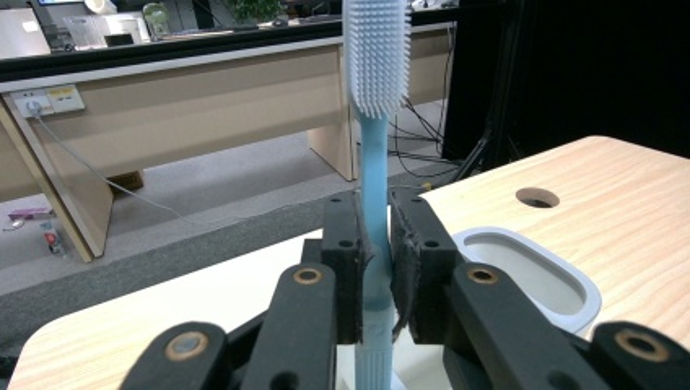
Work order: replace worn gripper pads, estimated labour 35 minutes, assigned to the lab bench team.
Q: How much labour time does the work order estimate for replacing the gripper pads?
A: 35 minutes
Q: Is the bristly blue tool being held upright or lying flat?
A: It is being held upright.
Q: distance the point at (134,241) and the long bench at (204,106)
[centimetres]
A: 68 centimetres
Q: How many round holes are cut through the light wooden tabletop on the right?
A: One
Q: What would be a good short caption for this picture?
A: Robot gripper holding a blue bristled brush
